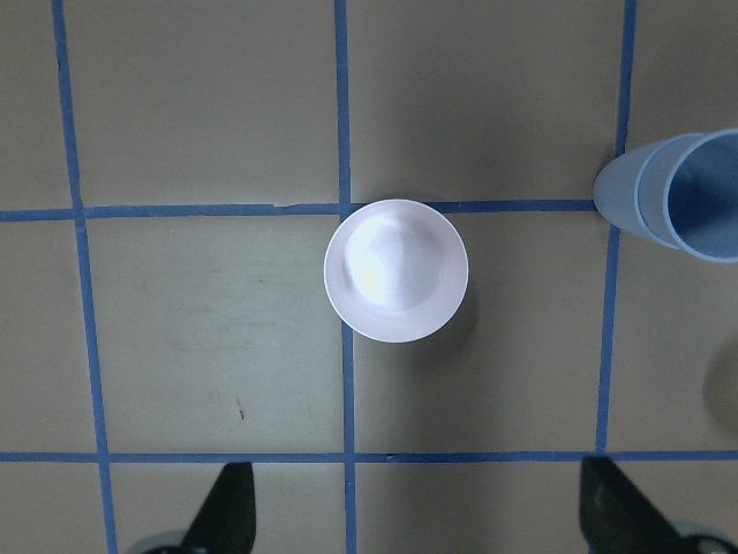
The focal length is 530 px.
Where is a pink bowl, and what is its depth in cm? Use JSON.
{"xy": [396, 269], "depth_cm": 48.1}
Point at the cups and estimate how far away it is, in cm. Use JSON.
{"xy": [680, 197], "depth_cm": 43.1}
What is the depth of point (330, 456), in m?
0.515
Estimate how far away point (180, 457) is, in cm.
51.8
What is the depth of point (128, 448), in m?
0.517
